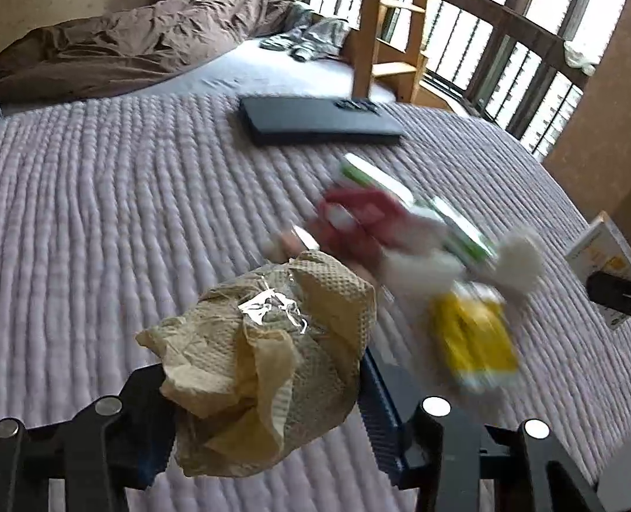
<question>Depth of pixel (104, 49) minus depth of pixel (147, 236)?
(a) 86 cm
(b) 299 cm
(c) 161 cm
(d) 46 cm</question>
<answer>(a) 86 cm</answer>
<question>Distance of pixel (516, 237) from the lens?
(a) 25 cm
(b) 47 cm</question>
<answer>(a) 25 cm</answer>
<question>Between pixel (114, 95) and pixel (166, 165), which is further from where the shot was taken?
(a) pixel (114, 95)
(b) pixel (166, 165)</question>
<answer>(a) pixel (114, 95)</answer>
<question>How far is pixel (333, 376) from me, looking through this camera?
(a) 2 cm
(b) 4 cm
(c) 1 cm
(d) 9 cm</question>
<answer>(d) 9 cm</answer>
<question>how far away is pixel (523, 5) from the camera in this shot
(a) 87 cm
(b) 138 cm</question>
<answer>(b) 138 cm</answer>
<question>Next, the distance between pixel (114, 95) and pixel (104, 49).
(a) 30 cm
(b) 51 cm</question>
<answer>(a) 30 cm</answer>
